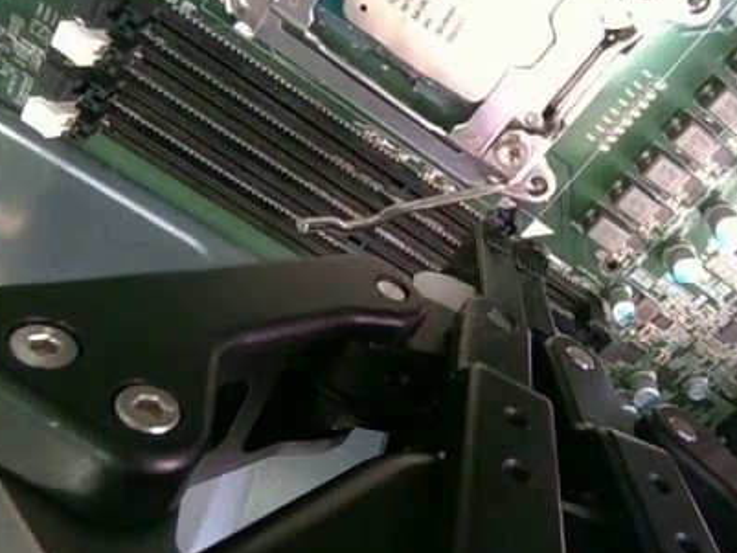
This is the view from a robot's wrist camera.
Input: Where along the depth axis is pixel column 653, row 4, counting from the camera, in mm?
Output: Estimated at 155 mm.
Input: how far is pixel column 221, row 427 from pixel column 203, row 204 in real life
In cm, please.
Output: About 11.5 cm apart.
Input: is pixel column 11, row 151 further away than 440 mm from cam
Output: No.
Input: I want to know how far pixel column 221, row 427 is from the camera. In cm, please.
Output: Approximately 9.4 cm.
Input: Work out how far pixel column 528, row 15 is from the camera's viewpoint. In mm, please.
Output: 157 mm, roughly.
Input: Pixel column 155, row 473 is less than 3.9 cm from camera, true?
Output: No.
